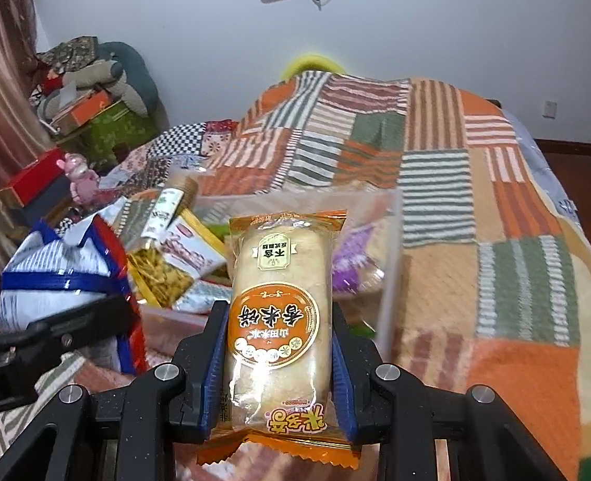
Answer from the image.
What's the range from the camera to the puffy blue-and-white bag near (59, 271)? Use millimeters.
127

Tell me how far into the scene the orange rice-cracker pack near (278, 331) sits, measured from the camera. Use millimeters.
98

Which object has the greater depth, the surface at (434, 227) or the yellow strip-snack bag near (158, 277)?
surface at (434, 227)

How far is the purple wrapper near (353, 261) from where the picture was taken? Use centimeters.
18.9

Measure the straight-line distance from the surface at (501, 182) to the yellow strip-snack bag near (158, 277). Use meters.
0.466

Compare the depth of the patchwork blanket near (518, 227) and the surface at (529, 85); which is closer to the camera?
patchwork blanket near (518, 227)

